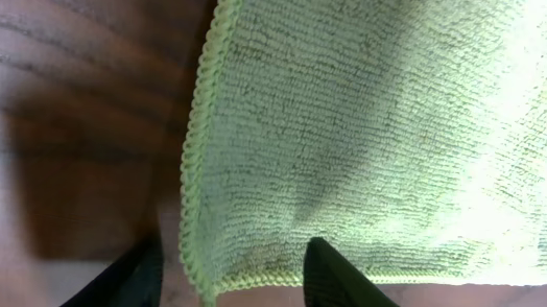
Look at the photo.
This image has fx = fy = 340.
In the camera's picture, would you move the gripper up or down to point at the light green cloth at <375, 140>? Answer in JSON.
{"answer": "up"}
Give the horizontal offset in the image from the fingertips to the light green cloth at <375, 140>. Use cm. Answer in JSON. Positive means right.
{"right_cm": 4}
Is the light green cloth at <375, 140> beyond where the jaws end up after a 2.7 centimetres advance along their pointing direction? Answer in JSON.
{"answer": false}
